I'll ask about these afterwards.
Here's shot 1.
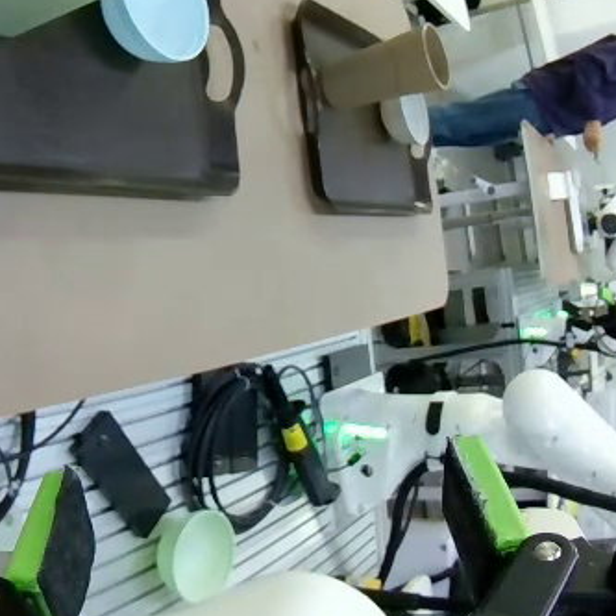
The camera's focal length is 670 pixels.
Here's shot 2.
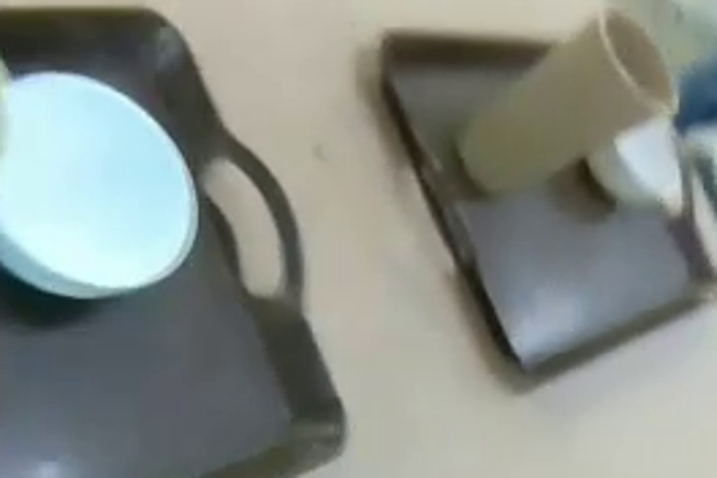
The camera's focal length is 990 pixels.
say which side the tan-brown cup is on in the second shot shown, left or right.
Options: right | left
right
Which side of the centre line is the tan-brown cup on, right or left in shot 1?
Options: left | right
right
